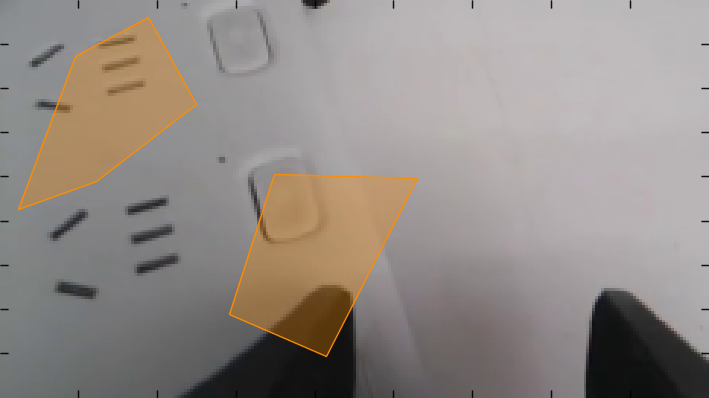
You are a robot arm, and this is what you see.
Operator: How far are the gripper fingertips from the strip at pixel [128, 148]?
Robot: Something like 3.3 inches.
